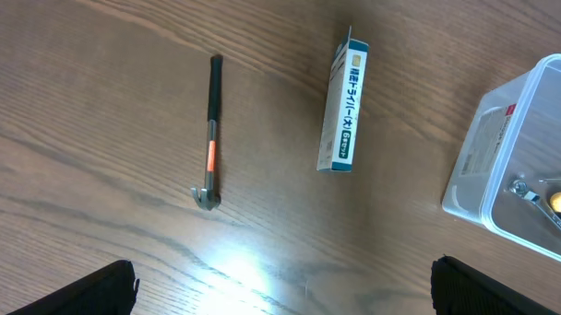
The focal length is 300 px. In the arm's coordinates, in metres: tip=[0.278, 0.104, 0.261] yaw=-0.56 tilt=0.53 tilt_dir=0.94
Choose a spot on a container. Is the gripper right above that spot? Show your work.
Container: at (510, 147)
Spot straight below the gripper: (273, 209)
Error right in the image ≈ 0.224 m
Error up in the image ≈ 0.067 m
Image right, in the arm's axes = (cos(yaw), sin(yaw)) = (cos(-0.56), sin(-0.56)) = (0.847, -0.531)
Image up, in the arm's axes = (-sin(yaw), cos(yaw)) = (0.531, 0.847)
Move = error right × image right + error up × image up = 0.224 × (0.847, -0.531) + 0.067 × (0.531, 0.847) = (0.225, -0.062) m
New position = tip + move = (0.278, 0.104) + (0.225, -0.062) = (0.503, 0.042) m
Length of the move = √(0.225² + (-0.062)²) = 0.233 m
Lined up (within 0.02 m)? 0.233 ≥ 0.02, so no
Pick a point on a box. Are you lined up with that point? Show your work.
Box: at (349, 64)
Spot straight below the gripper: (273, 209)
Error right in the image ≈ 0.073 m
Error up in the image ≈ 0.151 m
Image right, in the arm's axes = (cos(yaw), sin(yaw)) = (cos(-0.56), sin(-0.56)) = (0.847, -0.531)
Image up, in the arm's axes = (-sin(yaw), cos(yaw)) = (0.531, 0.847)
Move = error right × image right + error up × image up = 0.073 × (0.847, -0.531) + 0.151 × (0.531, 0.847) = (0.142, 0.089) m
New position = tip + move = (0.278, 0.104) + (0.142, 0.089) = (0.420, 0.193) m
Length of the move = √(0.142² + 0.089²) = 0.168 m
Lined up (within 0.02 m)? 0.168 ≥ 0.02, so no
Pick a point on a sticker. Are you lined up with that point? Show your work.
Sticker: at (495, 121)
Spot straight below the gripper: (273, 209)
Error right in the image ≈ 0.243 m
Error up in the image ≈ 0.103 m
Image right, in the arm's axes = (cos(yaw), sin(yaw)) = (cos(-0.56), sin(-0.56)) = (0.847, -0.531)
Image up, in the arm's axes = (-sin(yaw), cos(yaw)) = (0.531, 0.847)
Move = error right × image right + error up × image up = 0.243 × (0.847, -0.531) + 0.103 × (0.531, 0.847) = (0.261, -0.042) m
New position = tip + move = (0.278, 0.104) + (0.261, -0.042) = (0.539, 0.062) m
Length of the move = √(0.261² + (-0.042)²) = 0.264 m
Lined up (within 0.02 m)? 0.264 ≥ 0.02, so no
